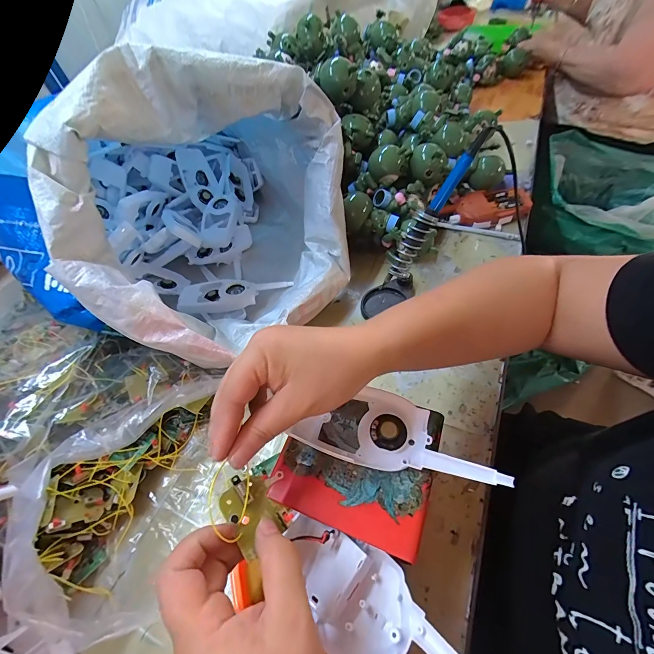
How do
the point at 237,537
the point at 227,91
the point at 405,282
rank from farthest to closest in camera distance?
1. the point at 405,282
2. the point at 227,91
3. the point at 237,537

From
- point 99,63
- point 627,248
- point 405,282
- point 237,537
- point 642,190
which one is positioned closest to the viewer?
point 237,537

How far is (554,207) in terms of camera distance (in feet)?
2.182

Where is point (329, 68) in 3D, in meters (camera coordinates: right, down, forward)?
(0.003, -0.403, 0.503)

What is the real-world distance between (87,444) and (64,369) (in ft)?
0.349

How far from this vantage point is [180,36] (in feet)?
2.499

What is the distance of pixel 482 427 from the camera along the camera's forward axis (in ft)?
1.122

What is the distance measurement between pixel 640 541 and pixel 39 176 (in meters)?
0.501

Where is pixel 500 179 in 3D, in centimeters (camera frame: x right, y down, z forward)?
(28.6, -24.3, 53.4)

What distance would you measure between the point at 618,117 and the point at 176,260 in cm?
106.4

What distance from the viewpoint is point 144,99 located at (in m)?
0.320

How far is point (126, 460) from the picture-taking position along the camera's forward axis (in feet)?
1.105

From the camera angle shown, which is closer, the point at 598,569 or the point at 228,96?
the point at 598,569

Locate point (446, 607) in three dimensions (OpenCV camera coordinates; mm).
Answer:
(97, 227, 262)

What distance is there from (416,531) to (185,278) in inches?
19.08

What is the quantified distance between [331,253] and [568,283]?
10.72 inches

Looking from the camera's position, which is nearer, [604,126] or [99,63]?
[99,63]

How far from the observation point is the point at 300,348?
7.83 inches

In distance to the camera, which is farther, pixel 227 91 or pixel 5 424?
pixel 227 91

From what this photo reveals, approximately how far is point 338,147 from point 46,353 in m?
0.418

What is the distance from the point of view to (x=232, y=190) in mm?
596

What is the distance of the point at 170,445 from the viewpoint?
36.4cm

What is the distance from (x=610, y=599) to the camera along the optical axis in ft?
0.649
